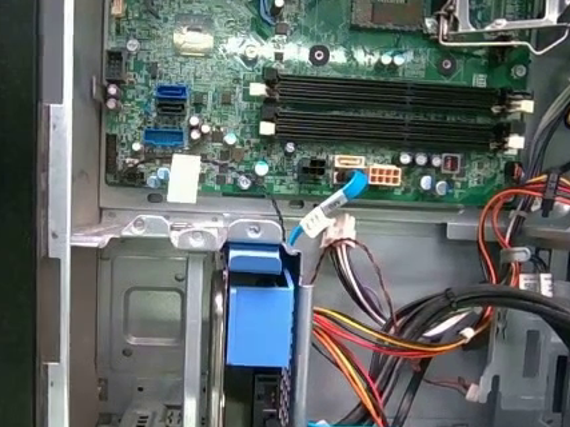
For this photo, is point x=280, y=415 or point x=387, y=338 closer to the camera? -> Point x=280, y=415
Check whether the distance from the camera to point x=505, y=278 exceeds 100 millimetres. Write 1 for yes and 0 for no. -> 1
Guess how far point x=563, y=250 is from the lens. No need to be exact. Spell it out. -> Two hundred eighty-one millimetres
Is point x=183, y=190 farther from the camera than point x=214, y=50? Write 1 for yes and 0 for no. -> 0
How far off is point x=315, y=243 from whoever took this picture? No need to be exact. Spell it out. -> Three hundred twenty-two millimetres
